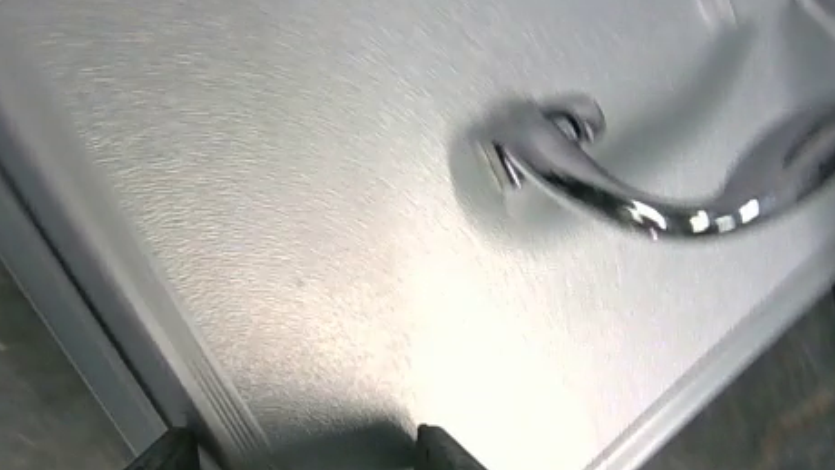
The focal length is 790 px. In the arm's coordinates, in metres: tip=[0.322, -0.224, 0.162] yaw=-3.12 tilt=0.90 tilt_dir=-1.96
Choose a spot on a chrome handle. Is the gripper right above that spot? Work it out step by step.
Chrome handle: pixel (803, 149)
Where the gripper would land: (305, 441)
Offset right in the image ≈ 0.103 m
Offset up in the image ≈ 0.057 m
Image right, in the arm's axes = (cos(yaw), sin(yaw)) = (cos(-3.12), sin(-3.12)) = (-1.000, -0.022)
Image up, in the arm's axes = (-sin(yaw), cos(yaw)) = (0.022, -1.000)
Move = offset right × image right + offset up × image up = 0.103 × (-1.000, -0.022) + 0.057 × (0.022, -1.000) = (-0.102, -0.059) m
New position = tip + move = (0.322, -0.224) + (-0.102, -0.059) = (0.220, -0.283) m
Length of the move = √((-0.102)² + (-0.059)²) = 0.118 m
Lined up (within 0.02 m)? 0.118 ≥ 0.02, so no
